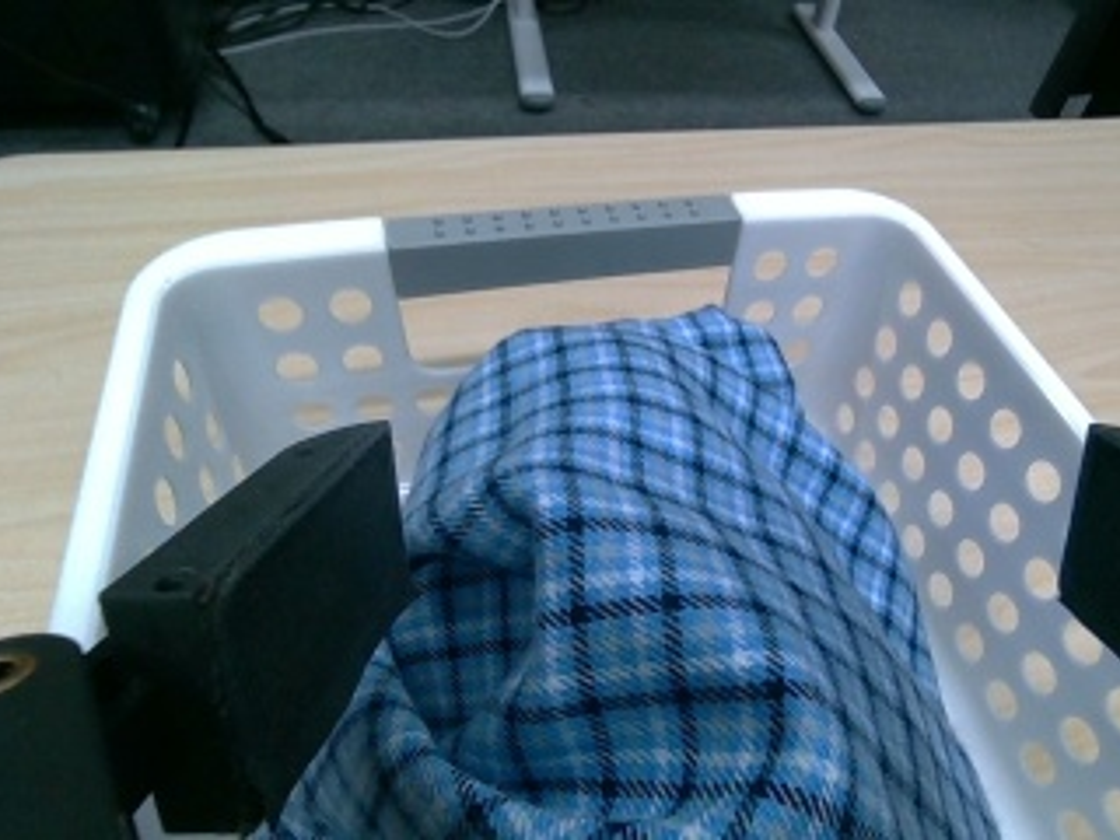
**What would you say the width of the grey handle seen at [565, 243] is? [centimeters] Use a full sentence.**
Edge to edge, the grey handle seen at [565, 243] spans 1.5 cm.

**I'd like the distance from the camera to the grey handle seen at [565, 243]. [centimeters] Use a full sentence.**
The camera sees the grey handle seen at [565, 243] at a depth of 16.9 cm.

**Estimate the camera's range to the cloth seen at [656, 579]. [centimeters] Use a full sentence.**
Along the camera's viewing axis, the cloth seen at [656, 579] is 9.0 cm out.

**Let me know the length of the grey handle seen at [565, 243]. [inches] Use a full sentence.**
Based on the photo, the length of the grey handle seen at [565, 243] is estimated at 3.1 in.

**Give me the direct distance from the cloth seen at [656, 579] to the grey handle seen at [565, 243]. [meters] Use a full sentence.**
The straight-line distance between the cloth seen at [656, 579] and the grey handle seen at [565, 243] is 0.100 m.

